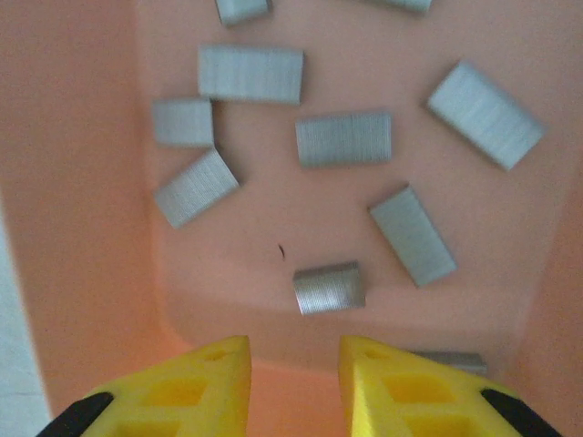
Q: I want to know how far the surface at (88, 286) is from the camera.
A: In this image, the depth of the surface at (88, 286) is roughly 9.1 cm.
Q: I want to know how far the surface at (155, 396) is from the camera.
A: In this image, the depth of the surface at (155, 396) is roughly 6.8 cm.
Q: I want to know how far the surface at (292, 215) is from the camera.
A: In this image, the depth of the surface at (292, 215) is roughly 10.5 cm.
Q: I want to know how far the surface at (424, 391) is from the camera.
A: In this image, the depth of the surface at (424, 391) is roughly 7.0 cm.
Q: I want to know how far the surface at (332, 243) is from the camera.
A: In this image, the depth of the surface at (332, 243) is roughly 10.5 cm.
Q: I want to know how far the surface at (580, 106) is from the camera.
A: In this image, the depth of the surface at (580, 106) is roughly 8.5 cm.
